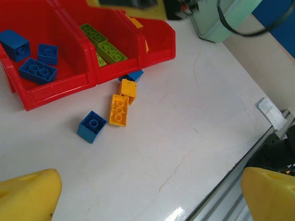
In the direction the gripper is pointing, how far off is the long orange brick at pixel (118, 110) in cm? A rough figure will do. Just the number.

24

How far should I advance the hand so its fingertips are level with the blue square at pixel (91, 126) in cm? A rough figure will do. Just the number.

17

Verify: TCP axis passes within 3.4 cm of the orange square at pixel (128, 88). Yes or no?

No.

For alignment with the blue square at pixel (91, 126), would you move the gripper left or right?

left

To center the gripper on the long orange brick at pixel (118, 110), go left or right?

left

